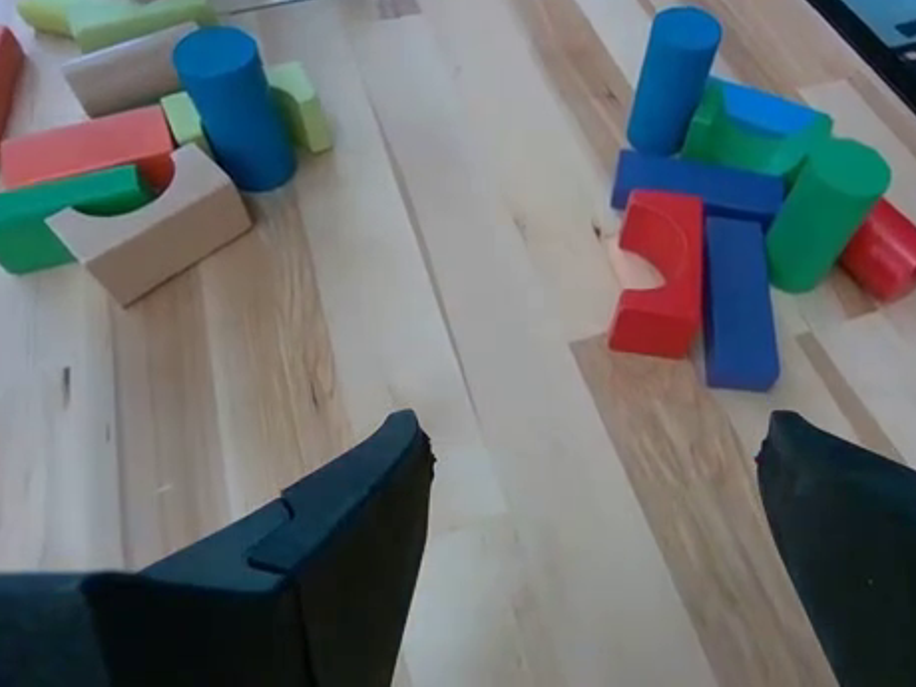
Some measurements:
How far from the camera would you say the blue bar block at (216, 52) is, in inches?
9.5
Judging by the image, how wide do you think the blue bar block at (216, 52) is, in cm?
2.9
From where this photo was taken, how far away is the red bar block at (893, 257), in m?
0.258
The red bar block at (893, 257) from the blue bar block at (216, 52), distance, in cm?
27.5
